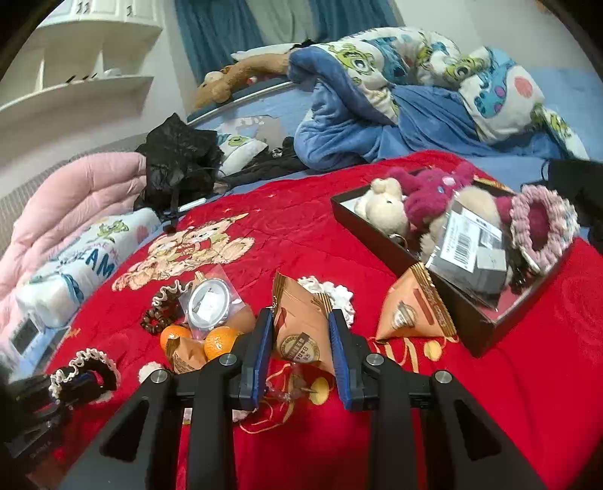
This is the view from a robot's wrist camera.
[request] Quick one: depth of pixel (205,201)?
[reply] Pixel (205,201) sits about 93.3 cm away.
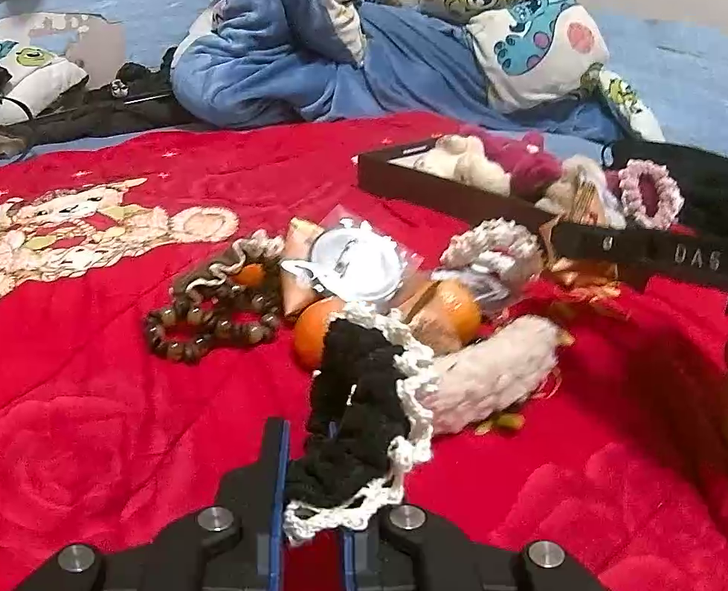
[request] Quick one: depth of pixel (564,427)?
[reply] Pixel (564,427) sits about 19.4 cm away.
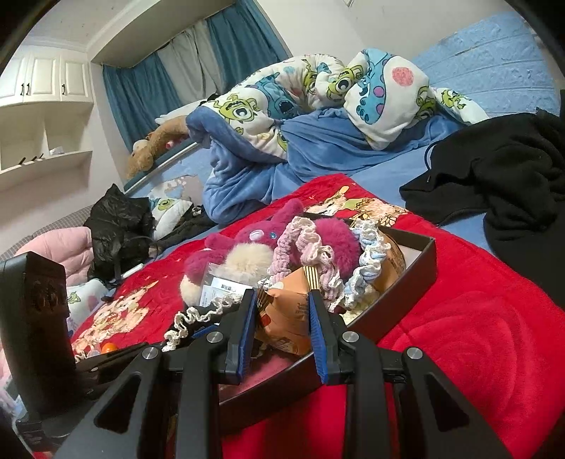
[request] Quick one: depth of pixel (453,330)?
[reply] Pixel (453,330) sits about 9.6 cm away.
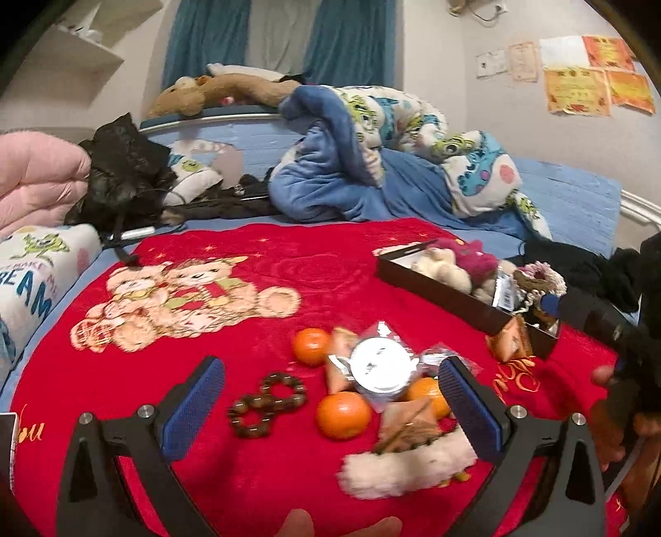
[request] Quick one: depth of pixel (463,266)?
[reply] Pixel (463,266) sits about 35.8 cm away.
